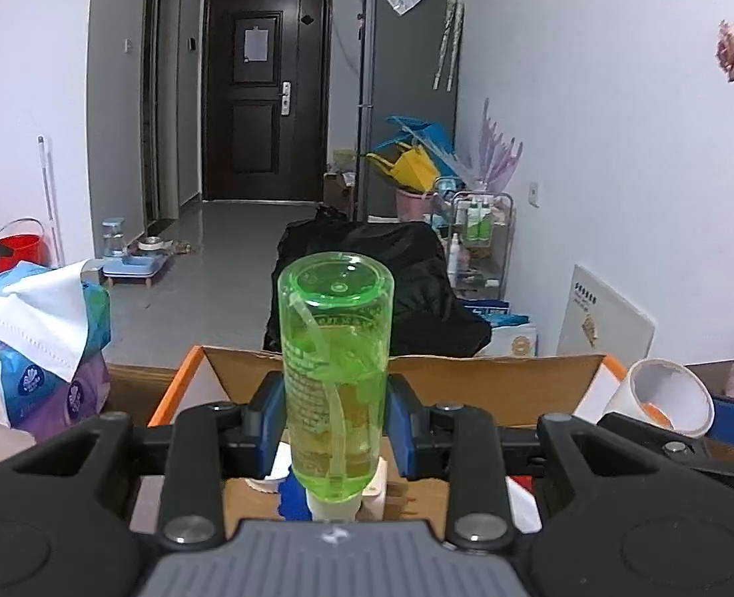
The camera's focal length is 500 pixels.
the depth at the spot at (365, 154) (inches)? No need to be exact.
It's roughly 103 in from the lens.

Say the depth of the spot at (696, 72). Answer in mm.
The camera is 768 mm from the spot at (696, 72).

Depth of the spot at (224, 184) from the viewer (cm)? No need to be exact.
It's roughly 439 cm from the lens.

